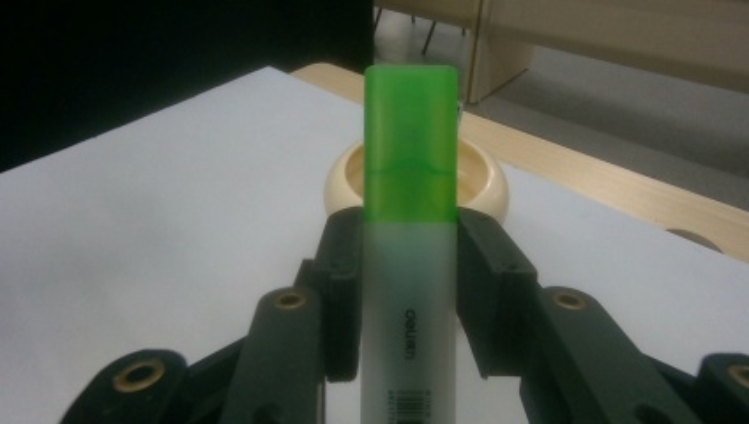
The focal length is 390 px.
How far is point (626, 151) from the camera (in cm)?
155.1
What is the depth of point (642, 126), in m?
1.682
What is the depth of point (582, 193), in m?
0.372
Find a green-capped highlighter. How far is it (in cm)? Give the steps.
Pixel: (412, 92)
Endpoints: (364, 244), (454, 245)
Span in pixels = √((454 - 364)² + (245 - 244)²) = 90 px
True span ≈ 1.9 cm
Distance = focal length × true span / span in pixels = 390 × 1.9 / 90 = 8.2 cm
